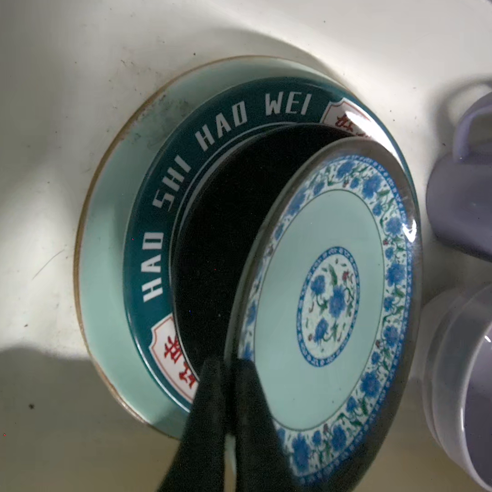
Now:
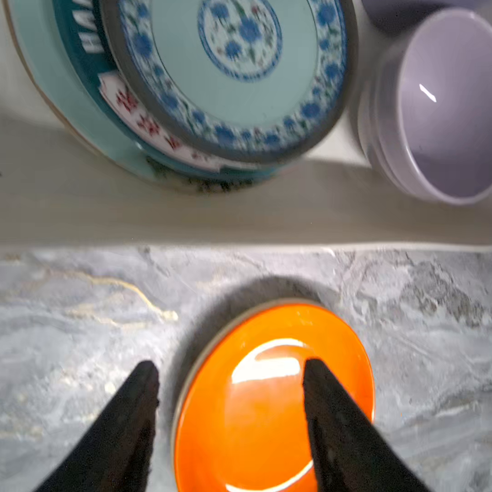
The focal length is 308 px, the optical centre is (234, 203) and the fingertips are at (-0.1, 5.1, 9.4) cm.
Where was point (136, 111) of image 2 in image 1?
[180, 360]
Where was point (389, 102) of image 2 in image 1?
[455, 378]
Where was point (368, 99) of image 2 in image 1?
[429, 345]
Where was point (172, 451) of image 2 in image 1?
out of view
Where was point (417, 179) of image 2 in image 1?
[464, 460]
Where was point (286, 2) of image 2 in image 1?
[368, 261]
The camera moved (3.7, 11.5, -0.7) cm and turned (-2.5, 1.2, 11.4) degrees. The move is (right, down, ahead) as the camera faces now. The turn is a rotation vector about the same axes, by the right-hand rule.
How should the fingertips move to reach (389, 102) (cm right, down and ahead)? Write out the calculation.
Same point in image 1: (455, 378)
Lens distortion: small, but non-square pixels can throw off triangulation
Depth by eye ≈ 18.6 cm
Right of the camera ≈ 9.4 cm
Down from the camera ≈ -5.7 cm
From the fingertips = (right, down, depth) - fingertips = (9.4, -5.7, 18.6) - (-0.1, 5.1, 9.4) = (9.5, -10.8, 9.2) cm
Is that point where the fingertips would close? no
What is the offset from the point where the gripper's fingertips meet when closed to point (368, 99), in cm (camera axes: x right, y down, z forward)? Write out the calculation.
Same point in image 1: (429, 345)
Lens distortion: small, but non-square pixels can throw off triangulation
Depth by eye ≈ 20.8 cm
Right of the camera ≈ 9.1 cm
Down from the camera ≈ -6.5 cm
From the fingertips = (right, down, depth) - fingertips = (9.1, -6.5, 20.8) - (-0.1, 5.1, 9.4) = (9.2, -11.6, 11.4) cm
Is that point where the fingertips would close? no
